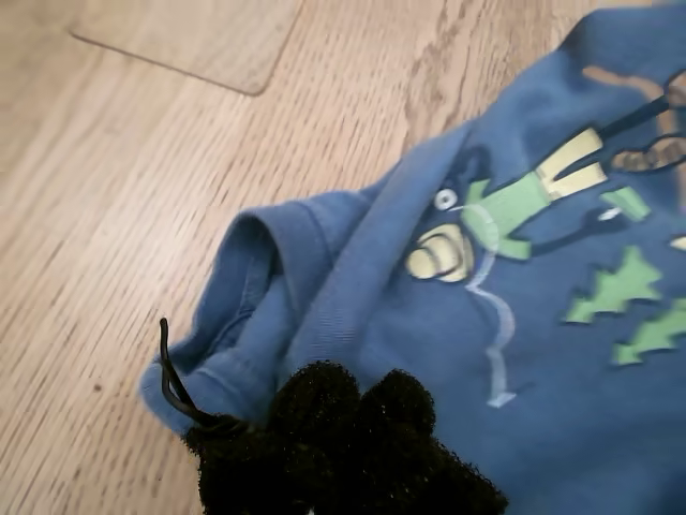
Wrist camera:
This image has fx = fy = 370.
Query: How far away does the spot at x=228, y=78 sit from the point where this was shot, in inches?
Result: Approximately 6.7 inches
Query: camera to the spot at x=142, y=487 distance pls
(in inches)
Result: Approximately 4.4 inches
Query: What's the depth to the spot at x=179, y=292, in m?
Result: Approximately 0.133 meters
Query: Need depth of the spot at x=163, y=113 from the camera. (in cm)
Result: Approximately 15.6 centimeters
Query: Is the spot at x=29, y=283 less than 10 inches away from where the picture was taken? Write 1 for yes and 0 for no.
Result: 1
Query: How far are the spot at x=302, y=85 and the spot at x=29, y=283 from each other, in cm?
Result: Approximately 13.4 centimeters
